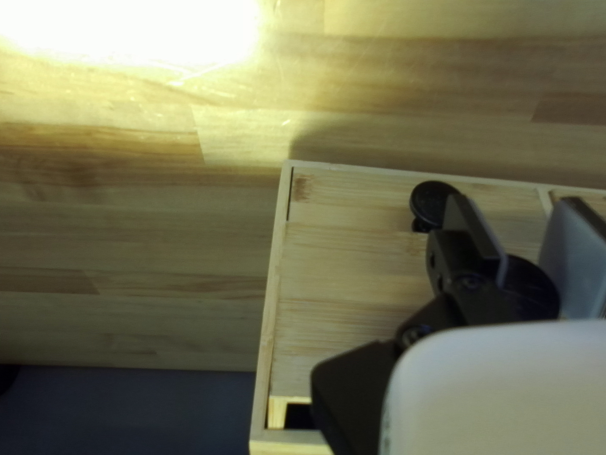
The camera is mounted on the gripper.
From where the picture was taken, the spot at column 16, row 347 is about 551 mm away.
Behind the spot at column 216, row 108, at a greater camera distance, sits the spot at column 245, row 290, by 171 mm.
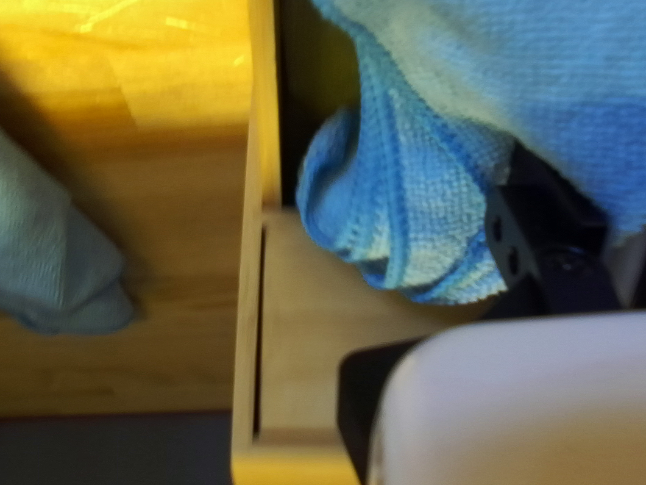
From where the picture was taken, the spot at column 596, row 37 is about 110 mm away.
Behind the bright blue towel near column 540, row 63, at a greater camera distance, sits the drawer near column 304, row 340, by 80 mm.
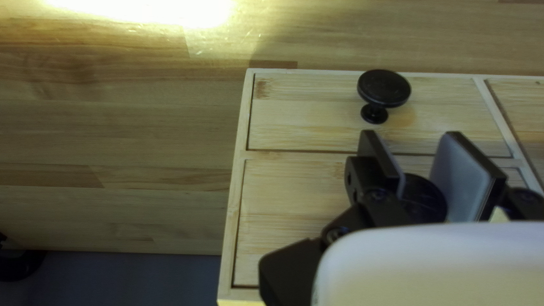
From where the picture was taken, the adjoining drawer near column 299, row 112 is about 215 mm away.
Behind the spot at column 253, row 225, at a greater camera distance, sits the spot at column 103, row 238, by 336 mm.
